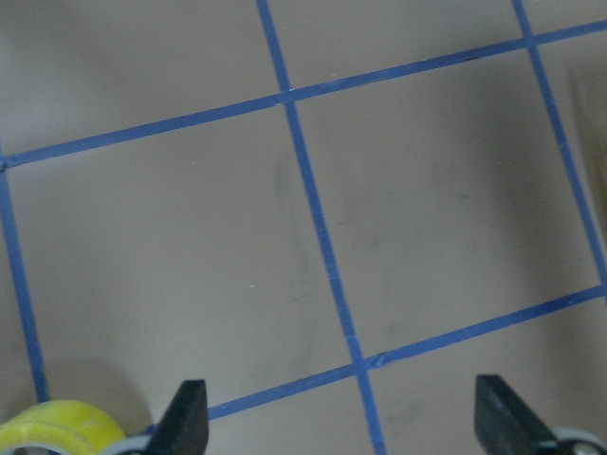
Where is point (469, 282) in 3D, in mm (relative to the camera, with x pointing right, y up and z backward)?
(141, -50, -385)

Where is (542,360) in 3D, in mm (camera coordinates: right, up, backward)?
(205, -120, -385)

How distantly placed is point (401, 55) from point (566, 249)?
0.232 metres

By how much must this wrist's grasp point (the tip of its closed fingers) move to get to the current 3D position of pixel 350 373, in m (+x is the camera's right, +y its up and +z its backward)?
(0.024, -0.064, -0.207)

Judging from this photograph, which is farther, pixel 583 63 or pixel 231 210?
pixel 583 63

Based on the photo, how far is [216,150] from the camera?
0.373 metres

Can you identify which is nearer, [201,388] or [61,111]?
[201,388]

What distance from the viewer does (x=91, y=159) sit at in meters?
0.362

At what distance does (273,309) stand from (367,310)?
80 mm

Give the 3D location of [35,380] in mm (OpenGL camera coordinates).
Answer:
(-214, -122, -341)

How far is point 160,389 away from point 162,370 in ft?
0.049

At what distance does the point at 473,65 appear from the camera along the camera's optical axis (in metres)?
0.406

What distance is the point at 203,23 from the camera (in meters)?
0.383

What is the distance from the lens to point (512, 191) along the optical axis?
398 mm

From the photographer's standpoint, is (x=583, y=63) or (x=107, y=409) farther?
(x=583, y=63)

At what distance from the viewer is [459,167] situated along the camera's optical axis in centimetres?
39.5

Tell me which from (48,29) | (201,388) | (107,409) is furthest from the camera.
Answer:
(48,29)

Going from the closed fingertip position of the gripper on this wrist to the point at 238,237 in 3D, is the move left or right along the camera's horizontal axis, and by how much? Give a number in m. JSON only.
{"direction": "left", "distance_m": 0.070}

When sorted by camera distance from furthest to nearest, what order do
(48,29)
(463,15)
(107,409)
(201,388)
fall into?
(463,15)
(48,29)
(107,409)
(201,388)

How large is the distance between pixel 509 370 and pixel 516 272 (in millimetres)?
85

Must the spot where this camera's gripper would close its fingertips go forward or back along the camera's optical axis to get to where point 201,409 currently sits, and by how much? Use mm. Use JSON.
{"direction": "back", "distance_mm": 24}

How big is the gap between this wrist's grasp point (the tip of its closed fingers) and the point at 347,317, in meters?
0.213

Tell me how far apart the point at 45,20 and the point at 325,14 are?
0.787ft

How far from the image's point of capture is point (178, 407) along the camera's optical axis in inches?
4.91

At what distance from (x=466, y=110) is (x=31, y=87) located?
37.6 centimetres

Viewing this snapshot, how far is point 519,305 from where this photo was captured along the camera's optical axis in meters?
0.388

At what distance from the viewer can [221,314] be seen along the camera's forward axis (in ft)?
1.181
